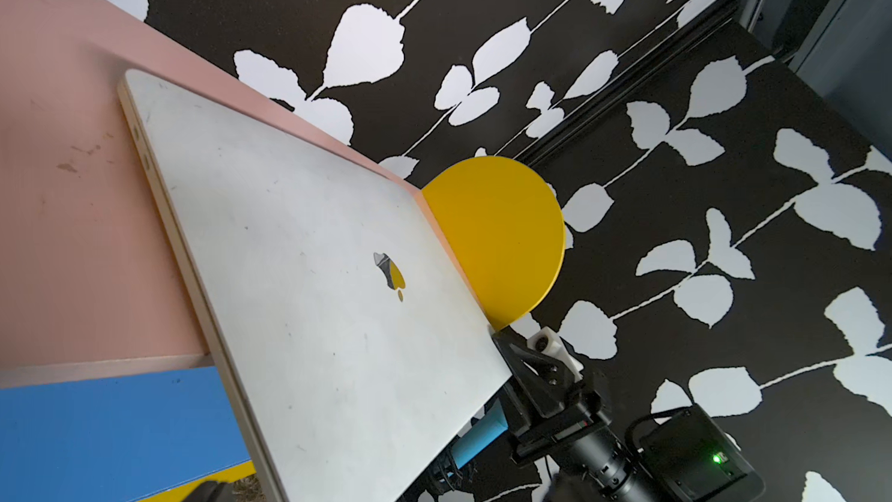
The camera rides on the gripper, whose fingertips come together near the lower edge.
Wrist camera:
Are the gripper fingertips closer than 50 cm to the apple logo?
a) No b) Yes
b
